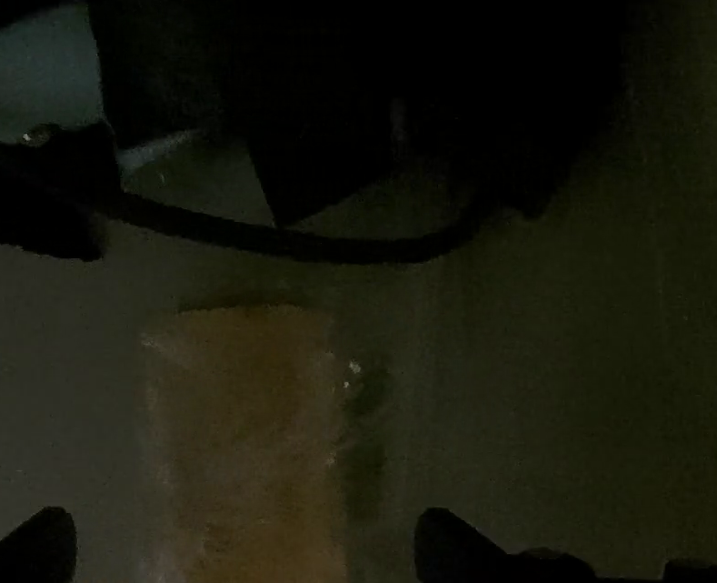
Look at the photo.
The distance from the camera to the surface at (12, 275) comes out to 0.17 meters.
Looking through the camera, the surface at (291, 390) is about 0.19 meters away.
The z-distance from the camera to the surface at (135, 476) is 0.18 meters.
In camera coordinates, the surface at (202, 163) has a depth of 0.18 meters.
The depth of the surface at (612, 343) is 0.21 meters.
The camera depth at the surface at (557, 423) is 0.21 meters.
